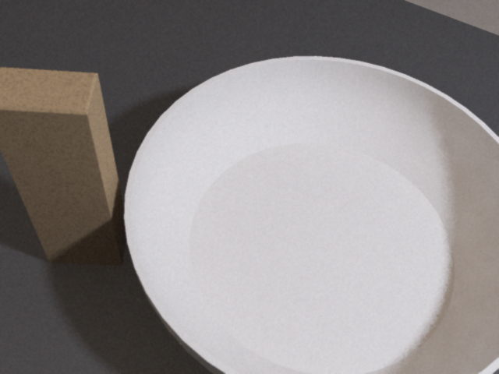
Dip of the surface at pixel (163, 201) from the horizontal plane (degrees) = 50
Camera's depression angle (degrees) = 53
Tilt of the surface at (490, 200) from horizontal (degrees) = 61
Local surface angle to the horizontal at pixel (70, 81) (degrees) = 0
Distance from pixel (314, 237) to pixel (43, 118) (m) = 0.14
